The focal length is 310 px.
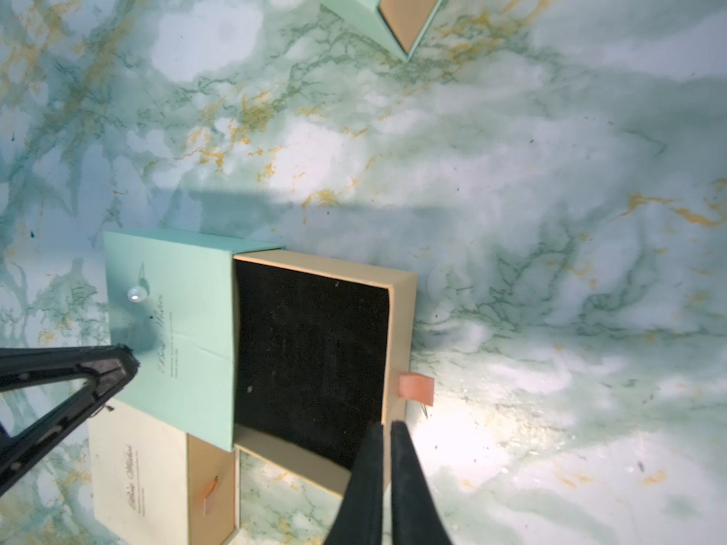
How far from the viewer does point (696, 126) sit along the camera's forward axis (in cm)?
9.3

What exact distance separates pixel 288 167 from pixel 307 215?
26 mm

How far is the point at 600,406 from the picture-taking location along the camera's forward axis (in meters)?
0.114

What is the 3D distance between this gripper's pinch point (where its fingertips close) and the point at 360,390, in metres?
0.037

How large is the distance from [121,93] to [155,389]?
18.1cm

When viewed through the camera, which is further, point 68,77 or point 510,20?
point 68,77

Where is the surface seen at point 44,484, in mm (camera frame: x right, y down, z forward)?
(-324, 201, 331)

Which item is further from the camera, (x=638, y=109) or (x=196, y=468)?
(x=196, y=468)

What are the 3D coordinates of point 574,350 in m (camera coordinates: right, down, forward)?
(0.082, 0.028, 0.115)

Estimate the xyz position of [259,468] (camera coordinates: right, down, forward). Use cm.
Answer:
(-6.4, 11.4, 19.5)

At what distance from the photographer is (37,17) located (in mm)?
236

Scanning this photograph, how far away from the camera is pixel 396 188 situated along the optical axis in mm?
137

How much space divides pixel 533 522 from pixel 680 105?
159 mm

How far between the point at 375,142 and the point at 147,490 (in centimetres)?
22.3

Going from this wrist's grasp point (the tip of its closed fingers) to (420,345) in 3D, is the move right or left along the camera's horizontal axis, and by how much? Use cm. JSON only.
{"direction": "right", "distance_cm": 2.2}

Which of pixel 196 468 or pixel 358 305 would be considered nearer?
pixel 358 305

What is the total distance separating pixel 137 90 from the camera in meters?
0.201

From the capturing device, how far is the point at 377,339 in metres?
0.125

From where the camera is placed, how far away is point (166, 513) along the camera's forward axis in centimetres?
18.1

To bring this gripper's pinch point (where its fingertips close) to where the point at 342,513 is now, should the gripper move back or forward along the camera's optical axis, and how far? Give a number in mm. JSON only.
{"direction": "back", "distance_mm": 34}

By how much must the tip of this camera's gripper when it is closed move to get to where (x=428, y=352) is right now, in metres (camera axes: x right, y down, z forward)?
(0.025, -0.015, 0.044)

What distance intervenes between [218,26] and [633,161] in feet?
0.676

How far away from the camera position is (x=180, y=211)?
197 mm

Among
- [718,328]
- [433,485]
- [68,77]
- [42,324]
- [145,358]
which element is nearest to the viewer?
[718,328]

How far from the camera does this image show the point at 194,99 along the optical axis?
0.594ft

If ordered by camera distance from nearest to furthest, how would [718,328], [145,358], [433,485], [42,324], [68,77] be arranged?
[718,328], [433,485], [145,358], [68,77], [42,324]

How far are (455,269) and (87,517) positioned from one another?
408 mm
